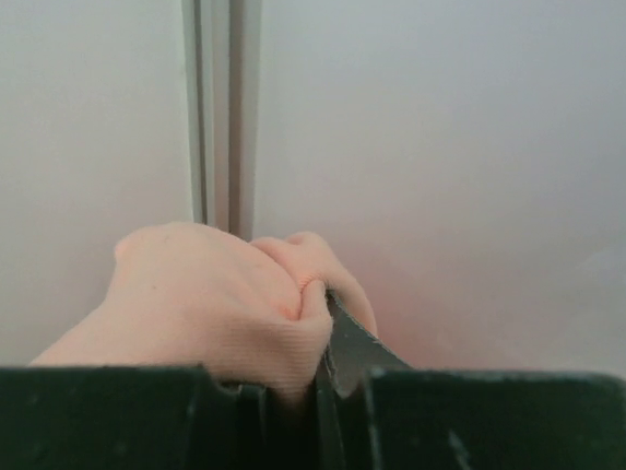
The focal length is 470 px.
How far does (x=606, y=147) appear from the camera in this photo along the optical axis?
0.607ft

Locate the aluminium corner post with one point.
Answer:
[219, 85]

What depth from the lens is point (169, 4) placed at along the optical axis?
229mm

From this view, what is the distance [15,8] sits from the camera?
0.19 meters

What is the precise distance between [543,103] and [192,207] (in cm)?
21.2

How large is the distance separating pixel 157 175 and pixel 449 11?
0.18m

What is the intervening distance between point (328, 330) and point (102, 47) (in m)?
0.20

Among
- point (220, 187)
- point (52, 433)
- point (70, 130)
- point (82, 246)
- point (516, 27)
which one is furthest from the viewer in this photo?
point (220, 187)

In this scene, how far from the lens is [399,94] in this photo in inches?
8.26

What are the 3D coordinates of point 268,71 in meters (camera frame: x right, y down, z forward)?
(-0.023, -0.082, 0.236)

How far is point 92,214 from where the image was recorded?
265 millimetres

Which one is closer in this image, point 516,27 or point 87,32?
point 516,27

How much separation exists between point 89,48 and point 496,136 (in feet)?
0.63

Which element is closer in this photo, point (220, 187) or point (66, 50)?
point (66, 50)

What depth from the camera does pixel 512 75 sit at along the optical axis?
186 mm

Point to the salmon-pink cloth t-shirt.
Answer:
(211, 303)

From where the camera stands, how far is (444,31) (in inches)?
7.44

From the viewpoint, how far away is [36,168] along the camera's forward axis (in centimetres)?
23.4

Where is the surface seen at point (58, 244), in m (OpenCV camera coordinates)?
(-0.143, 0.005, 0.261)
